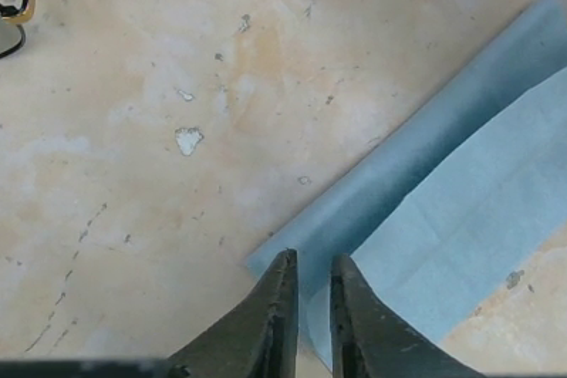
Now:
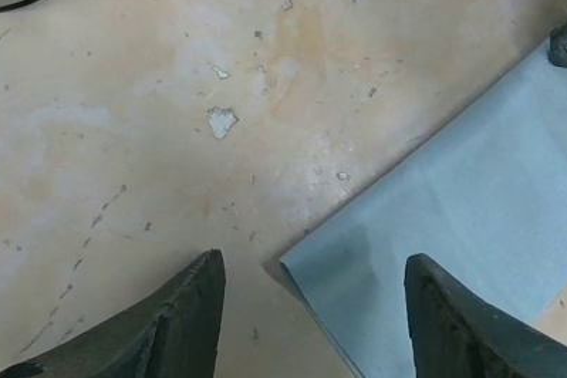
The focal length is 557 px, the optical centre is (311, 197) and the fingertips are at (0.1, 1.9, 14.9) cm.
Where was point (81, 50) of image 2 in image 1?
[61, 87]
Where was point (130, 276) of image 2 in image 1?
[114, 283]
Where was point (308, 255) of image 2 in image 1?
[271, 255]
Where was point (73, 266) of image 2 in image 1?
[65, 276]
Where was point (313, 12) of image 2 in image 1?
[269, 30]
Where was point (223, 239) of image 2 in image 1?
[195, 245]
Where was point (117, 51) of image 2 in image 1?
[92, 85]
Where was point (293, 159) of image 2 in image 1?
[256, 169]
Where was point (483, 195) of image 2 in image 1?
[438, 189]
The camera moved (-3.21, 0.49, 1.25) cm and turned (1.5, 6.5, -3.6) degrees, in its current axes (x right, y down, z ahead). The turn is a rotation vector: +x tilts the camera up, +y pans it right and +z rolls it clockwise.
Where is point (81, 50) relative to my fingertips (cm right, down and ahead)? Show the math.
Same point in image 1: (61, 87)
Lens distortion: small
With the camera's turn undone = (61, 87) rotated by (-1.5, -6.5, 3.6) degrees = (-10, 78)
Parallax in x = -10 - 81 = -91 px
Pixels from centre = -10 - 311 = -321 px
Depth = (focal length * move right - pixels from centre * move ahead) / parallax = (557 * (-3.21) - (-321) * 1.25) / (-91) = (-1787.97 - (-401.25)) / (-91) = -1386.72 / (-91) = 15.2 cm
Right of the camera = (x - centre x) * depth / focal length = (81 - 311) * 15.2 / 557 = -6.3 cm
Down from the camera = (y - centre y) * depth / focal length = (50 - 197) * 15.2 / 557 = -4.0 cm
From the fingertips = (right, down, depth) - fingertips = (-6.3, -4.0, 15.2) - (0.1, 1.9, 14.9) = (-6.4, -5.9, 0.3) cm
If I closed now, would that point be between the fingertips? no
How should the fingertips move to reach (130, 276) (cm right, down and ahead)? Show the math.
Same point in image 1: (114, 283)
Lens distortion: small
With the camera's turn undone = (114, 283) rotated by (-1.5, -6.5, 3.6) degrees = (33, 287)
Parallax in x = 33 - 130 = -97 px
Pixels from centre = 33 - 311 = -278 px
Depth = (focal length * move right - pixels from centre * move ahead) / parallax = (557 * (-3.21) - (-278) * 1.25) / (-97) = (-1787.97 - (-347.5)) / (-97) = -1440.47 / (-97) = 14.9 cm
Right of the camera = (x - centre x) * depth / focal length = (130 - 311) * 14.9 / 557 = -4.8 cm
Down from the camera = (y - centre y) * depth / focal length = (276 - 197) * 14.9 / 557 = 2.1 cm
From the fingertips = (right, down, depth) - fingertips = (-4.8, 2.1, 14.9) - (0.1, 1.9, 14.9) = (-4.9, 0.2, 0.0) cm
If I closed now, would that point be between the fingertips? maybe
